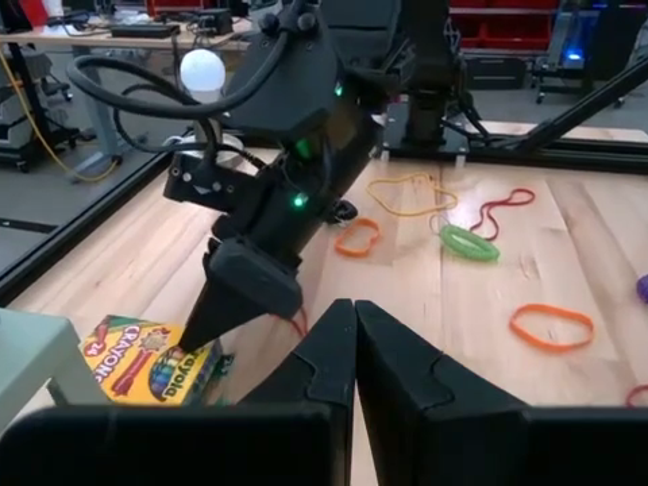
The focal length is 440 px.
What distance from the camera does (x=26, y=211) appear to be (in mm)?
2197

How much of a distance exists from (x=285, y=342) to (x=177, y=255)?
0.172 m

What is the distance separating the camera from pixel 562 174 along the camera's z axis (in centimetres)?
59.9

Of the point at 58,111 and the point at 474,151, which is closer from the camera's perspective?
the point at 474,151

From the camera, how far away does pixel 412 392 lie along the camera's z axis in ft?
0.205

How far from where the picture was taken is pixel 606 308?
1.254 ft

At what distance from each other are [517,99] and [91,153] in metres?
3.142

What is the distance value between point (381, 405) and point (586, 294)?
1.292 ft

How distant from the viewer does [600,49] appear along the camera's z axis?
3.286m

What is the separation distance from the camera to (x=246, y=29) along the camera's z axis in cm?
188.9

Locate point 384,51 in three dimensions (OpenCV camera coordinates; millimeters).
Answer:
(38, -120, 275)

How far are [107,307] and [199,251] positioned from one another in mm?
106

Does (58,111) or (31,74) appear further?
(58,111)

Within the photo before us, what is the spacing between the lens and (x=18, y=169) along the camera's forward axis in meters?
2.607

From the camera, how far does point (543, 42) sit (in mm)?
3546

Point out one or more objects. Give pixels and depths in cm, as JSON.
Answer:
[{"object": "box", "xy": [150, 363], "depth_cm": 30.2}]

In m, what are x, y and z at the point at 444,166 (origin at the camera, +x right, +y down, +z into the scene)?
(0.171, -0.108, 0.624)

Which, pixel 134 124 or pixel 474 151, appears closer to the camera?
pixel 474 151
